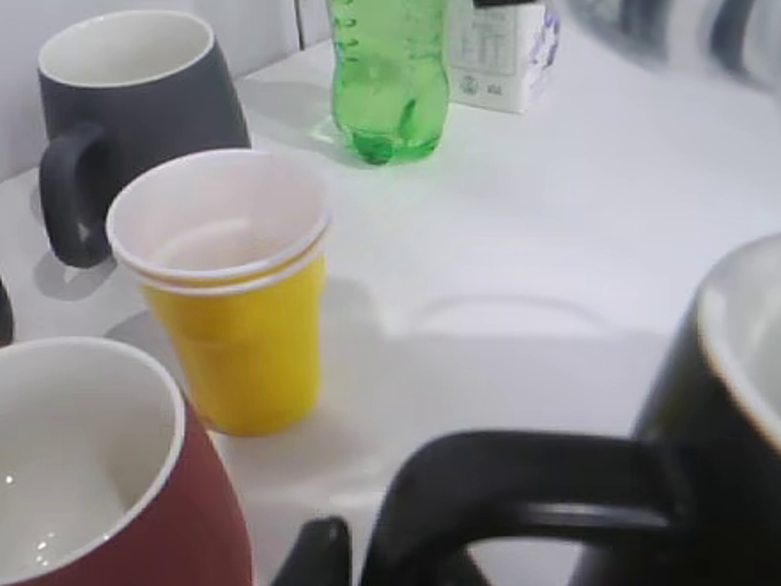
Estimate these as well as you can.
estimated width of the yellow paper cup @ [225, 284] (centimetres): 5.7
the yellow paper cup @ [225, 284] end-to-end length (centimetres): 10.0
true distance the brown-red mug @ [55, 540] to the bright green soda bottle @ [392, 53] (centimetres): 26.6
